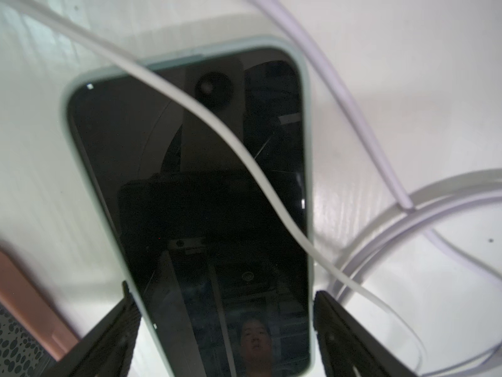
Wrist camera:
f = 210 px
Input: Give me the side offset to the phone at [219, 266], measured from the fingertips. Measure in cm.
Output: I'd say 0.4 centimetres left.
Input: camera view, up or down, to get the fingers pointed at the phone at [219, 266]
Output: The answer is up.
